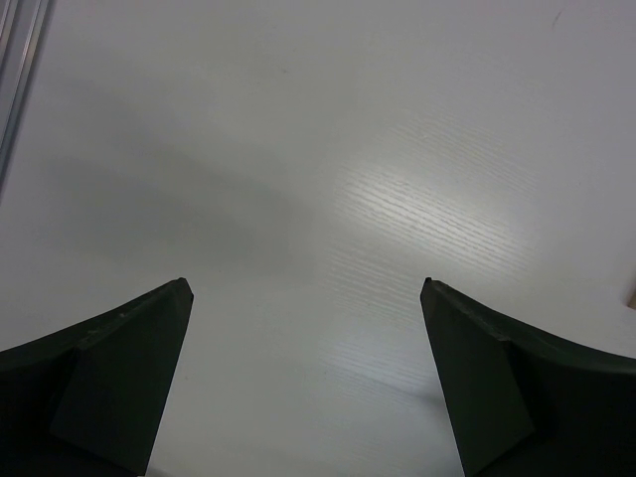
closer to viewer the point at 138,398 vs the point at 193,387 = the point at 138,398
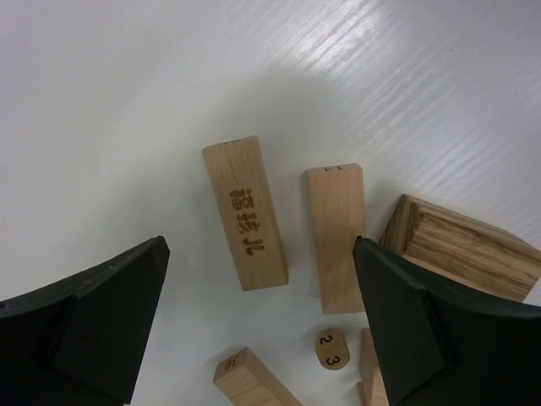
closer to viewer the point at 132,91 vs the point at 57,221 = the point at 132,91
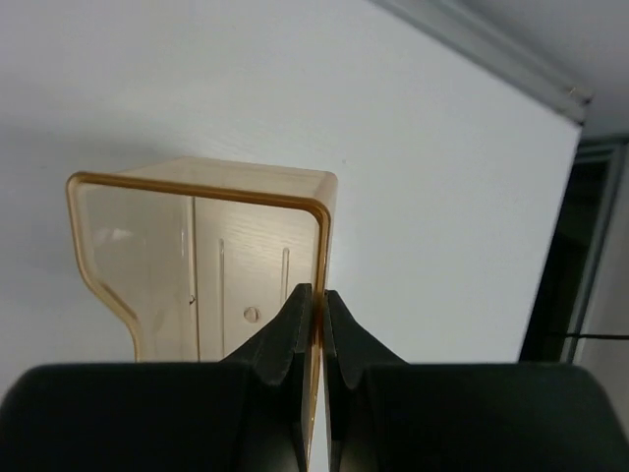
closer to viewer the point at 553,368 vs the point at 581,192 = the point at 553,368
